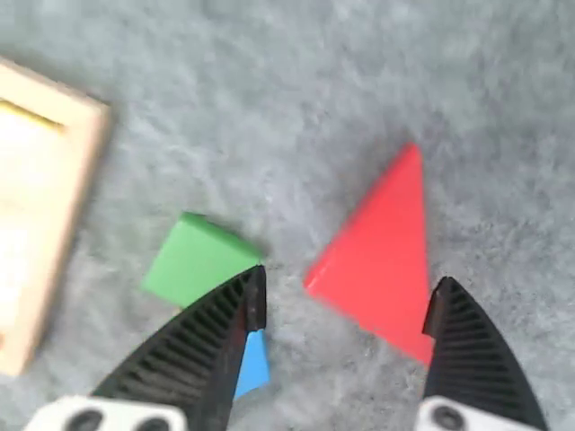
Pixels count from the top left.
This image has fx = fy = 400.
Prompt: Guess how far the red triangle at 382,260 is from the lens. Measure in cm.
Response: 15.5 cm

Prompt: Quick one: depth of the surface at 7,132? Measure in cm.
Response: 13.7 cm

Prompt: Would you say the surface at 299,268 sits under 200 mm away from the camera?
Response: Yes

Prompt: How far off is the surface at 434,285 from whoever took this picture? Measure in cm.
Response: 16.7 cm

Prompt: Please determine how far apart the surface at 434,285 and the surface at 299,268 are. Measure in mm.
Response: 56 mm

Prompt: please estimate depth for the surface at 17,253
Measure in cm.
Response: 15.3 cm

